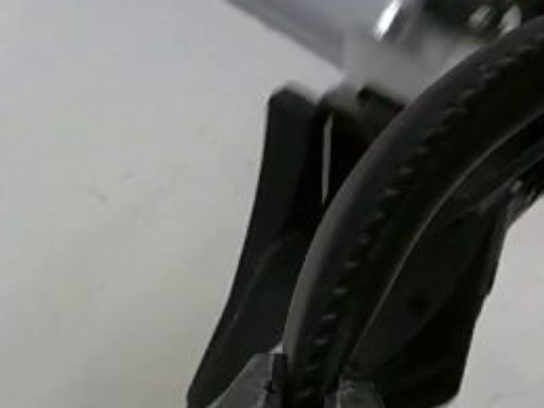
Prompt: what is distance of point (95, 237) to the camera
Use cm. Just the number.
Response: 60.3

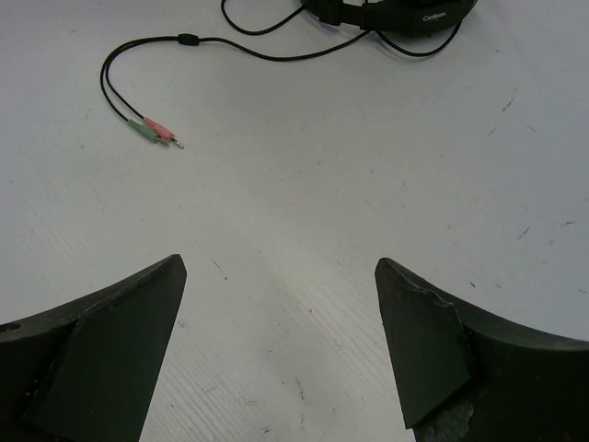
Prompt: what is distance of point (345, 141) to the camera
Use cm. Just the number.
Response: 33.5

